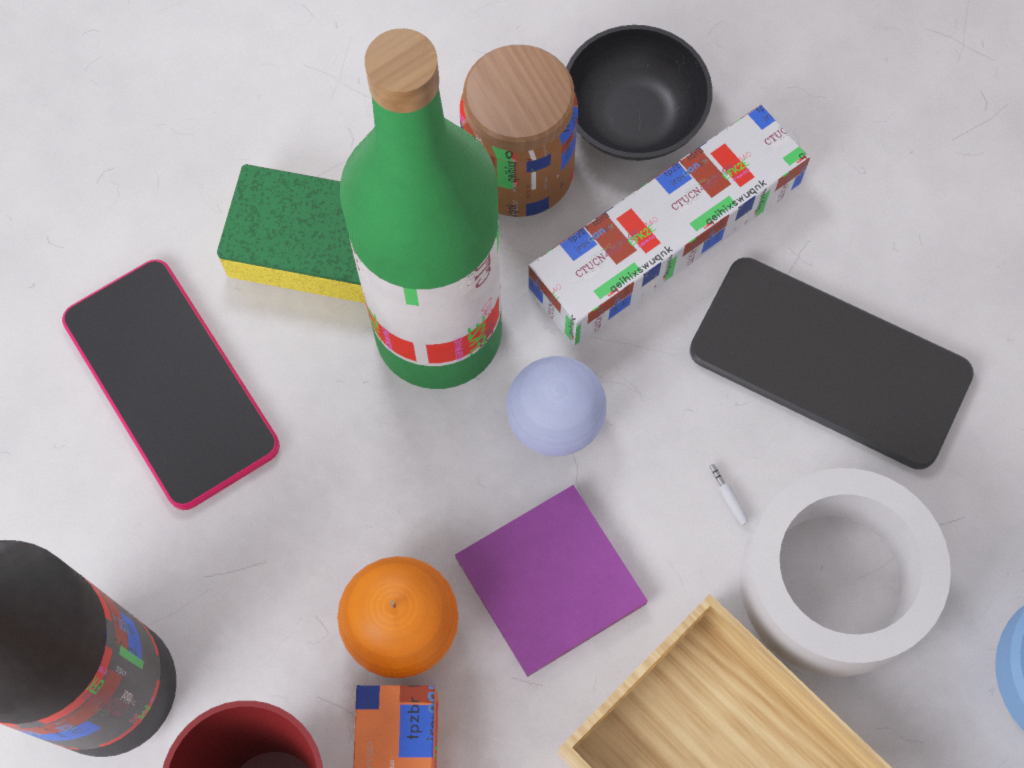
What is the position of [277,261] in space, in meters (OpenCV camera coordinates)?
(-0.136, -0.071, 0.883)

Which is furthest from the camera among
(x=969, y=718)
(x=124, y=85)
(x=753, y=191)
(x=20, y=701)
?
(x=124, y=85)

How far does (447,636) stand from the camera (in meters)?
0.80

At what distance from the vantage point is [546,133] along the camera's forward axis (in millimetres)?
841

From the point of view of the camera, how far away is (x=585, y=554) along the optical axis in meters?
0.85

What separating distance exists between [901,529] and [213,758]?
15.14 inches

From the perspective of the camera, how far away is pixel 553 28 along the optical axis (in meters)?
0.97

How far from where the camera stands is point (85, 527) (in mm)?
866

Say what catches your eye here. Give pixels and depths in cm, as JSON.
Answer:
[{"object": "bottle", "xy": [423, 223], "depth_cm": 70.1}, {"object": "box", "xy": [667, 224], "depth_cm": 88.4}]

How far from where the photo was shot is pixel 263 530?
2.839 feet

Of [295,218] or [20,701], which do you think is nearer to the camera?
[20,701]

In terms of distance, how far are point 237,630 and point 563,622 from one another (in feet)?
0.60

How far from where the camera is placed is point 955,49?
0.97 metres

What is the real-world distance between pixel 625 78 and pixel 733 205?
0.412 feet

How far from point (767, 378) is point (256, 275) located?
1.008 feet

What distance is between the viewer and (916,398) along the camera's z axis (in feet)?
2.89

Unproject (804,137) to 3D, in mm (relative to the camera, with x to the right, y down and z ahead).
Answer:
(182, -154, 947)

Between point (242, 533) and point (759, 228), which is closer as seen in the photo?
point (242, 533)
